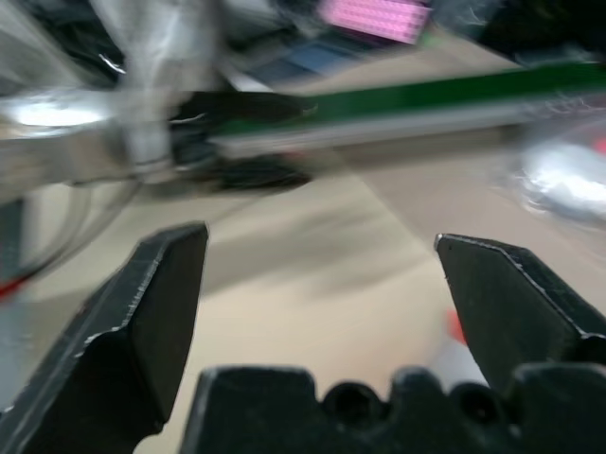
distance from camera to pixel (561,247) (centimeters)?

35.8 cm

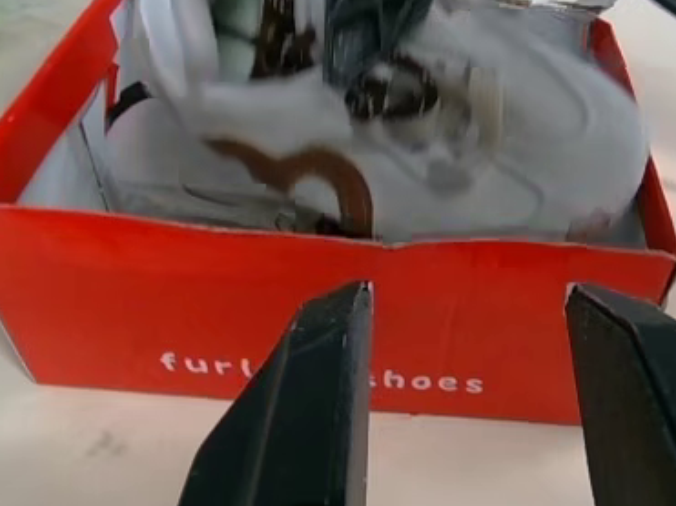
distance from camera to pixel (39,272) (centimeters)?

21.8 cm

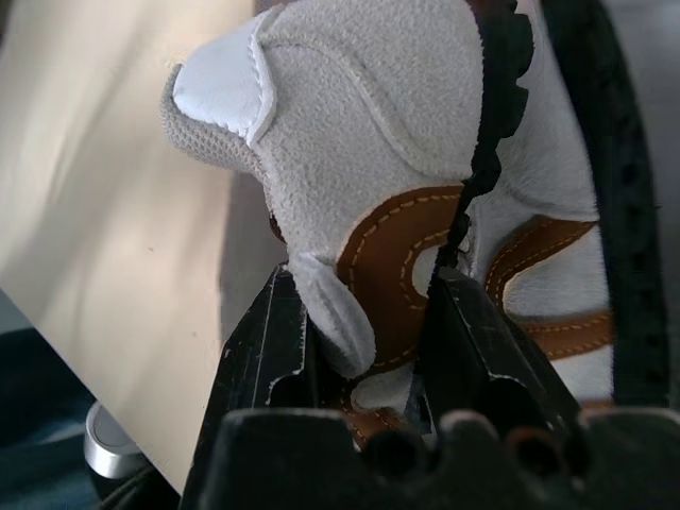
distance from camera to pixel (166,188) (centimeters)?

25.0 cm

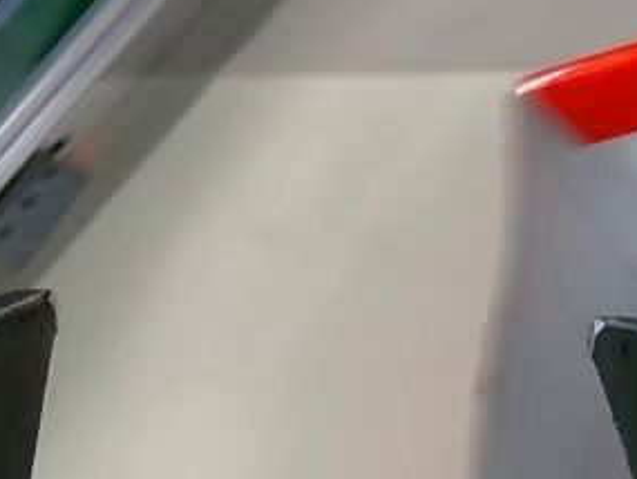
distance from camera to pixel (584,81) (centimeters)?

17.3 cm

